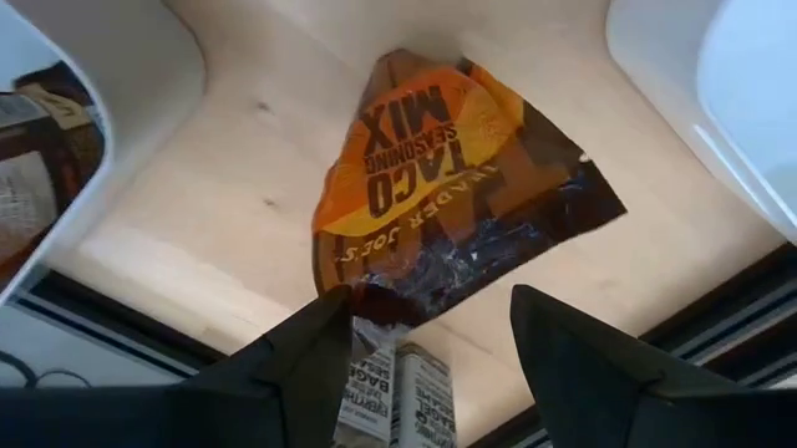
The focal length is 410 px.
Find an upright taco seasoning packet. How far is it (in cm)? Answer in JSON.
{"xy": [448, 198], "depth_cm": 10.3}
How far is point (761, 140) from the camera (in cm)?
18.0
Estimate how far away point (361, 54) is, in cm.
17.1
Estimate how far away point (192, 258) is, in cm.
23.1
